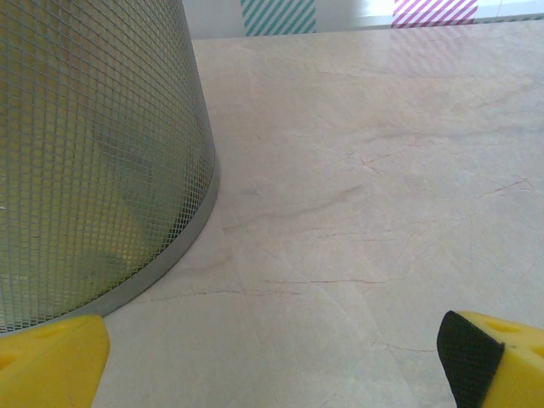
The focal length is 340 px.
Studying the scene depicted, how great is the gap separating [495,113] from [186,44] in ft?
0.761

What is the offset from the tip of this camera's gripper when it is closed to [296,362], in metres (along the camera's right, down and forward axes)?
(0.012, 0.039, 0.064)

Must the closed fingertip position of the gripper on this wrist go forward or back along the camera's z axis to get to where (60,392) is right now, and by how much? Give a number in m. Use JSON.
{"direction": "back", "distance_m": 0.019}

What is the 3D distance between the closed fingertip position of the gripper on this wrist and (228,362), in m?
0.082

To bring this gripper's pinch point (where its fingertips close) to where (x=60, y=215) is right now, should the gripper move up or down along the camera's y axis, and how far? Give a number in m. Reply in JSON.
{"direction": "up", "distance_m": 0.031}

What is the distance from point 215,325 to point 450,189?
0.166 metres

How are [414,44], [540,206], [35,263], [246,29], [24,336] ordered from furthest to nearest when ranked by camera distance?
[246,29], [414,44], [540,206], [35,263], [24,336]

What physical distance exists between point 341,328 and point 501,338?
99mm

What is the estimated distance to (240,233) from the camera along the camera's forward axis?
0.211m

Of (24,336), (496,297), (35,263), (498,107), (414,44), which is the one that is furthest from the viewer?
(414,44)

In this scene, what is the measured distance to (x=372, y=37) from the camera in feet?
1.179

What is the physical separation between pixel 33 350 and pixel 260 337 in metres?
0.113

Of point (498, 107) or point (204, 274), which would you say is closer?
point (204, 274)

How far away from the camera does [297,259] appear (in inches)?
7.62

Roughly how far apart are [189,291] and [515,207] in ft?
0.649

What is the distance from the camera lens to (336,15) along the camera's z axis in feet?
1.272

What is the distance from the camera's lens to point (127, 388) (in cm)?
15.9

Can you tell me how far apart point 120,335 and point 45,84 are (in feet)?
0.427

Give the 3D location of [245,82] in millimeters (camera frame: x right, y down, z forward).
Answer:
(-23, -122, 333)

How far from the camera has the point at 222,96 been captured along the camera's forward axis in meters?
0.321

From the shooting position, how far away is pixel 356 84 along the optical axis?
0.304 metres

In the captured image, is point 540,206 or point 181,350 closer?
point 181,350

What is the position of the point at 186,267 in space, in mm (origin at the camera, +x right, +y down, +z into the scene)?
(-49, 37, 200)

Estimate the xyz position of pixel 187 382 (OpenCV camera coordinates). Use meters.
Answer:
(-0.038, 0.084, 0.157)

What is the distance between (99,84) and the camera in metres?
0.119

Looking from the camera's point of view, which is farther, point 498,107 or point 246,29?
point 246,29

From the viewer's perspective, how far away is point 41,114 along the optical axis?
0.108 m
